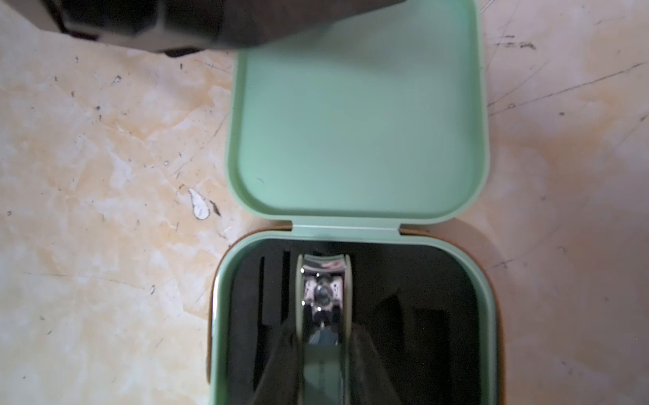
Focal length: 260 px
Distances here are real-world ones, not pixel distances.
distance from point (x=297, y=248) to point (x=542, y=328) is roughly 10 centimeters
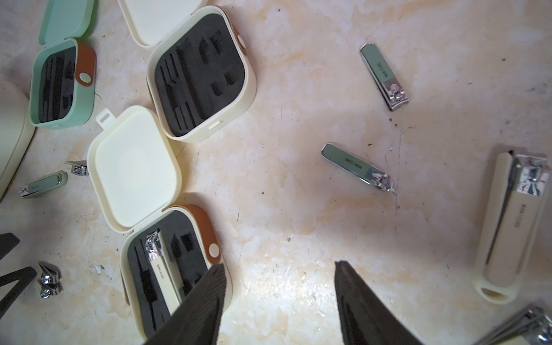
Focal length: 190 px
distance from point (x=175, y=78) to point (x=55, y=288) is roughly 31 centimeters
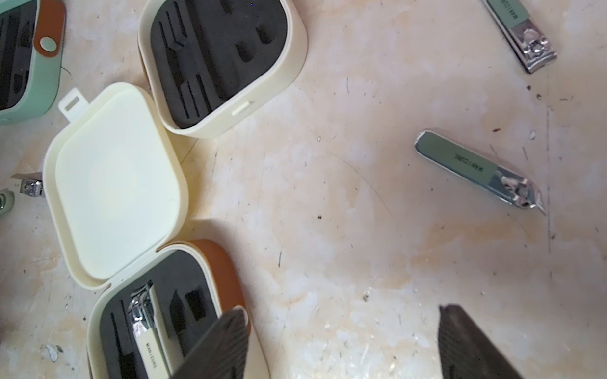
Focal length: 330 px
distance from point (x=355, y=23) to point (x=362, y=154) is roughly 7 centimeters
